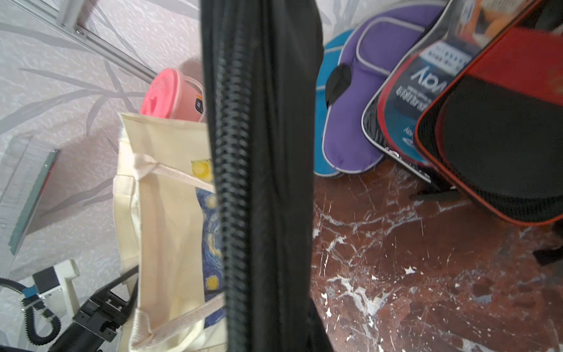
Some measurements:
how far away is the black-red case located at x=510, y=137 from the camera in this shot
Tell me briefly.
Its depth is about 10 inches.

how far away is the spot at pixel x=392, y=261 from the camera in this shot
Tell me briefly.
Its depth is about 13 inches.

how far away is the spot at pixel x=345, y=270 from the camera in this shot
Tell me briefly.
Its depth is about 14 inches.

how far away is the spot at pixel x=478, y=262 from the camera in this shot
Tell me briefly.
Its depth is about 11 inches.

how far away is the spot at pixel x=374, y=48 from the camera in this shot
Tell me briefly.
Its depth is about 14 inches.

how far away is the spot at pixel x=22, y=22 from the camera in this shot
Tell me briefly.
Its depth is about 21 inches.

